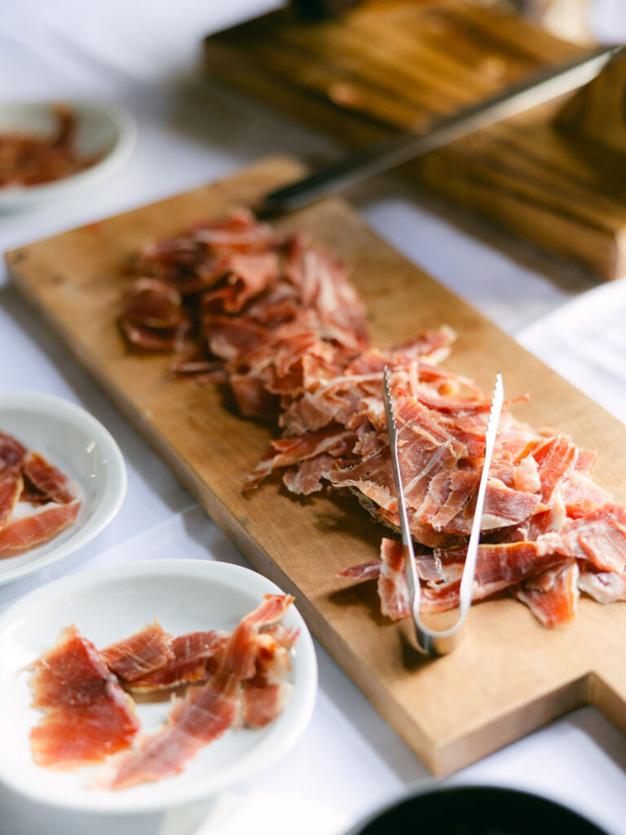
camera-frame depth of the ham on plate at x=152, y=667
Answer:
Along the camera's viewing axis, the ham on plate at x=152, y=667 is 60.7 centimeters out.
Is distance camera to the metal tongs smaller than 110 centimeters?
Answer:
Yes
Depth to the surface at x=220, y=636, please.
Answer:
In this image, the depth of the surface at x=220, y=636 is roughly 61.7 centimeters.
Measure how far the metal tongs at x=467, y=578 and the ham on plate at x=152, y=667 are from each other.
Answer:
The real-world distance between the metal tongs at x=467, y=578 and the ham on plate at x=152, y=667 is approximately 14.6 centimeters.
